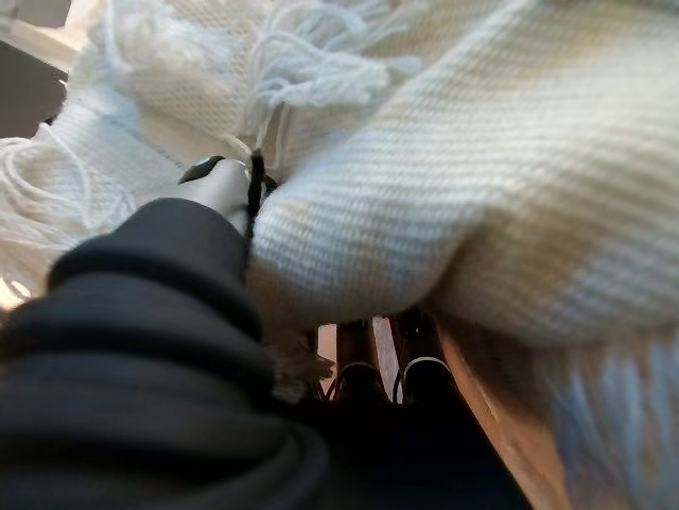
Can you estimate how far the knitted cover at (477, 159) is from point (305, 202), in cm?
Answer: 3.8 centimeters
Can you estimate how far point (144, 24) is from point (299, 217), in cm?
Answer: 9.5 centimeters
Can you estimate how far point (485, 266) is from point (446, 225), in cm?
Answer: 1.3 centimeters
Can you estimate how far point (103, 325) is from point (278, 222), in cm?
Answer: 4.5 centimeters
What's the distance from my viewpoint to the knitted cover at (477, 159), in cm?
Answer: 6.2 centimeters
How far off is point (299, 217) from whoever took this picture, in cm?
Answer: 7.6 centimeters
Compare the depth of point (144, 24) and point (446, 225); which is closer to the camera?
Answer: Point (446, 225)
